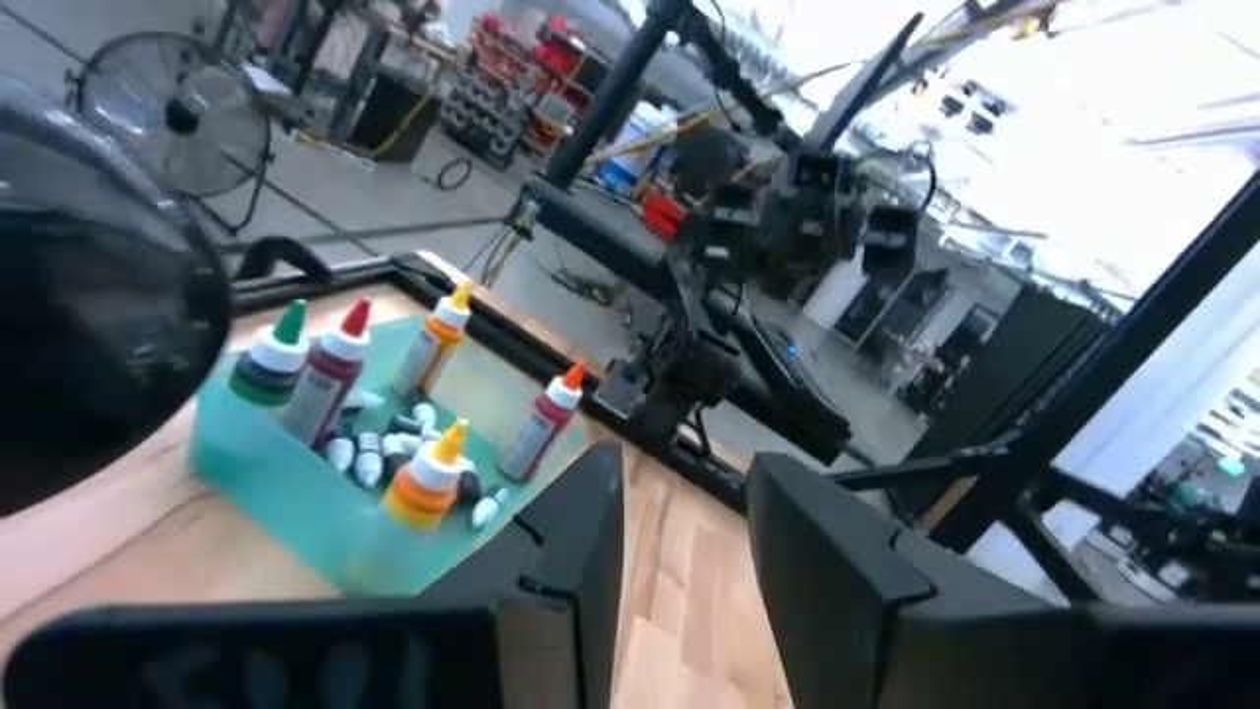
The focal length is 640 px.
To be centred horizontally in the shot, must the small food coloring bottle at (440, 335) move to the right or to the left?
right
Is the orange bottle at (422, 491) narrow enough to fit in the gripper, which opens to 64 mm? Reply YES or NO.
YES
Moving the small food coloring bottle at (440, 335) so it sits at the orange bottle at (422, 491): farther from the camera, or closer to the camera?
closer
